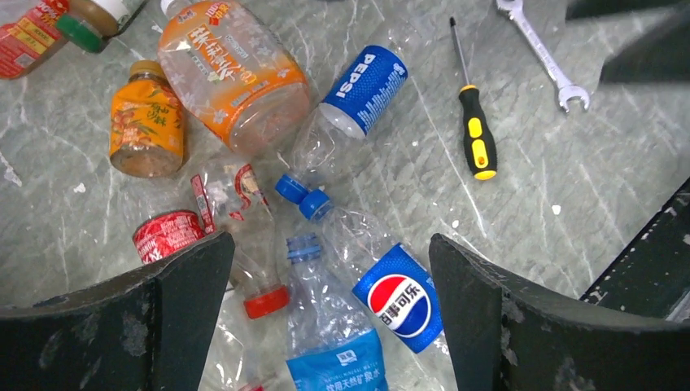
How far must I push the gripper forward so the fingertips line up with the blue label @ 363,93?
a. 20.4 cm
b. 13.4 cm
a
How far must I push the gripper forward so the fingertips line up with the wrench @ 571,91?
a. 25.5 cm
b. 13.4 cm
a
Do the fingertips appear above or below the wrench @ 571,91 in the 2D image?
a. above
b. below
b
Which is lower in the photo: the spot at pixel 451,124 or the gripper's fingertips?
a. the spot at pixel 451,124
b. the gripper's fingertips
b
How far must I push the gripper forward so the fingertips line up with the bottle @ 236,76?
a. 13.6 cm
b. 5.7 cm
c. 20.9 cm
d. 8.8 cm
c
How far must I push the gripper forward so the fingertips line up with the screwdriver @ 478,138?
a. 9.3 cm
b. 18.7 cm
b
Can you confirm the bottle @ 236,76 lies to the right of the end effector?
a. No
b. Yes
a
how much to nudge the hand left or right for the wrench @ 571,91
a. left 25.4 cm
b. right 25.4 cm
b
